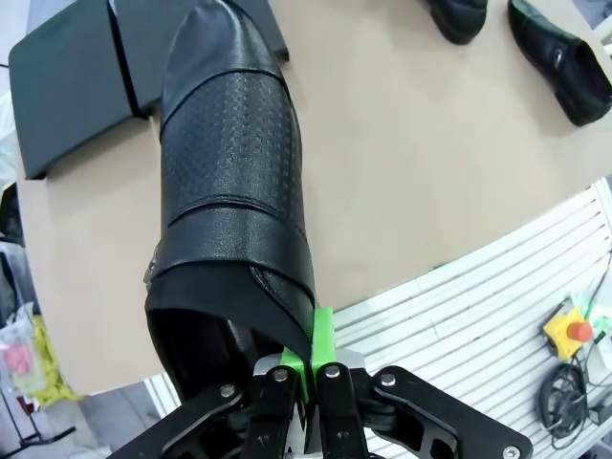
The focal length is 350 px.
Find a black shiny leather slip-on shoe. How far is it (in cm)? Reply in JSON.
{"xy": [230, 298], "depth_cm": 11.1}
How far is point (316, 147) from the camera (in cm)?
45.5
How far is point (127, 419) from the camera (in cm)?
127.8
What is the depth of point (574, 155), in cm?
44.6
